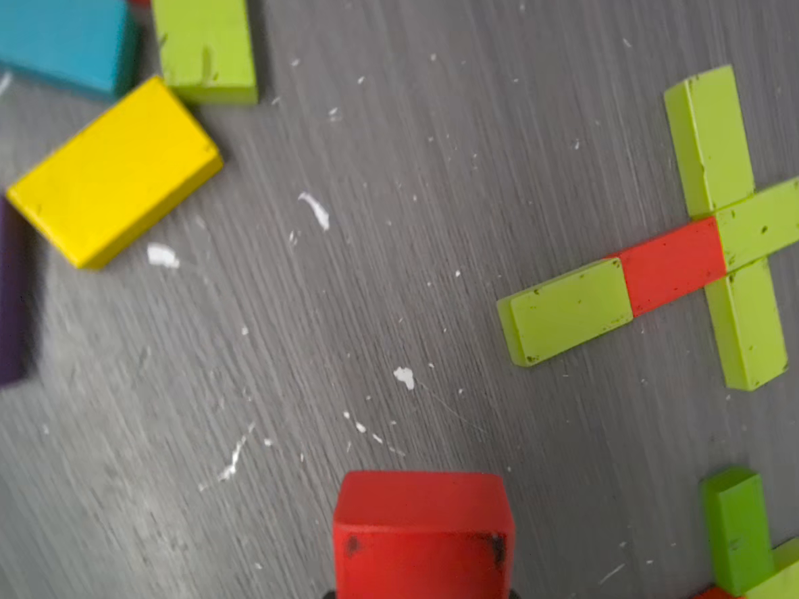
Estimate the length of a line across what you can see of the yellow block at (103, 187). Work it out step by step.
Actual size ≈ 6.1 cm
Edge pixels: (45, 236), (191, 116)
Size in the image = √((191 - 45)² + (236 - 116)²) = 189 px
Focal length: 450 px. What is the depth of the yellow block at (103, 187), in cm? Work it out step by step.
Depth = focal length × actual size / size in the image = 450 × 6.1 / 189 = 14.5 cm
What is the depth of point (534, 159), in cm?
20.9
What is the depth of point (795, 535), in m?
0.269
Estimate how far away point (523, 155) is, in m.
0.208
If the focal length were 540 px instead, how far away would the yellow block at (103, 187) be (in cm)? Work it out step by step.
Depth = focal length × actual size / size in the image = 540 × 6.1 / 189 = 17.4 cm
